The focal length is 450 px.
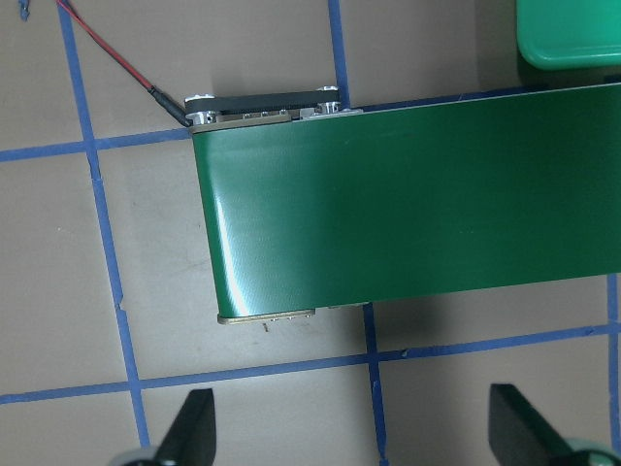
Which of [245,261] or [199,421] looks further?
[245,261]

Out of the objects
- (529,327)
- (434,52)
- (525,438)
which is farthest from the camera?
(529,327)

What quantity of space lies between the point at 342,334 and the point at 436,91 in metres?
0.246

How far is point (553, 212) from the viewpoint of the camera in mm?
359

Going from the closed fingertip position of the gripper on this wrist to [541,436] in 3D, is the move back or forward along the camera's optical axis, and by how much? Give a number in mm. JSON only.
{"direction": "back", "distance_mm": 48}

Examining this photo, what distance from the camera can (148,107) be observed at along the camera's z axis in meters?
0.412

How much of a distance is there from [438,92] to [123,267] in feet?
1.110

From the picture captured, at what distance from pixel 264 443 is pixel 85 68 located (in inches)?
15.73

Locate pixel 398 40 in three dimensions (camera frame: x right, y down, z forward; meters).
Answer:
(0.077, -0.175, 0.405)

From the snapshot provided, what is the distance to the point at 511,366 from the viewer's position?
45.1cm

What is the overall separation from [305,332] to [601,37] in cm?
38.6

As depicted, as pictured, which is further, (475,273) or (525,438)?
(475,273)

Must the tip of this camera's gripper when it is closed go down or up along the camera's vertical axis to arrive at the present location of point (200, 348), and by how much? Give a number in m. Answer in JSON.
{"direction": "down", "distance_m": 0.055}

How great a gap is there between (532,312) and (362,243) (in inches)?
8.17

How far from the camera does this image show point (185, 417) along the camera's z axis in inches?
4.93

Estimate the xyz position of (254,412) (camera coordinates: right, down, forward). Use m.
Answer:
(-0.059, 0.180, 0.456)

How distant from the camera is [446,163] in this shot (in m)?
0.352

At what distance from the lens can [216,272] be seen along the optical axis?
362 mm

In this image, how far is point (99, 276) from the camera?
43.5 cm

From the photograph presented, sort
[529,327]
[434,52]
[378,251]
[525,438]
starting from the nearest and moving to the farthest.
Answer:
[525,438], [378,251], [434,52], [529,327]

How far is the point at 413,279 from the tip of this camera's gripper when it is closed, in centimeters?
21.3

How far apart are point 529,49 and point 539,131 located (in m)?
0.084

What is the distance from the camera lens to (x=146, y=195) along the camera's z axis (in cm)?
42.4

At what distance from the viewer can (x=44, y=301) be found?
438mm

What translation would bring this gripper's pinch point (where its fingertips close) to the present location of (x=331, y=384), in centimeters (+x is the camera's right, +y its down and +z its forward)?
(0.6, 9.3, 29.1)

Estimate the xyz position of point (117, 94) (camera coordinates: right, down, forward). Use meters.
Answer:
(-0.178, -0.128, 0.410)
